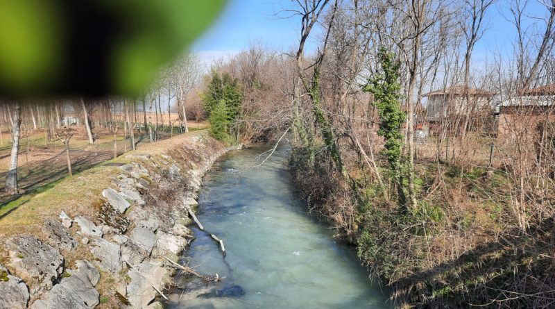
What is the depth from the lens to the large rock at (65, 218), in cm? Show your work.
Edge pixels: (59, 213), (71, 226)
Physical span parallel to the image plane ≈ 33.3 cm
Span in pixels = sqrt((71 - 59)^2 + (226 - 213)^2) = 18 px
Focal length ≈ 340 px
Depth = focal length * physical span / span in pixels = 340 * 33.3 / 18 = 629.0 cm
